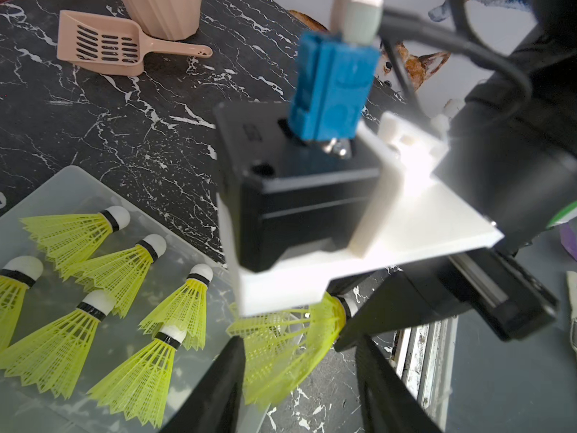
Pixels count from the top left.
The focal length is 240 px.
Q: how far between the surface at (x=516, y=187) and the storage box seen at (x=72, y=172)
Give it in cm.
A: Approximately 34.0 centimetres
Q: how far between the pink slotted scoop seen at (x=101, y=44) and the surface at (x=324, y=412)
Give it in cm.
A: Approximately 55.9 centimetres
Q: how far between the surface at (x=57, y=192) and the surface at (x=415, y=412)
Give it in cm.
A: Approximately 32.9 centimetres
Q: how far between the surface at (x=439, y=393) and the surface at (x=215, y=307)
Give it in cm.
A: Approximately 33.1 centimetres
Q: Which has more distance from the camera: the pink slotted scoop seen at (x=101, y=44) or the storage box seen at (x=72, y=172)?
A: The pink slotted scoop
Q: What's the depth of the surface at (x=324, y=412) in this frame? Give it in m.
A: Approximately 0.291 metres
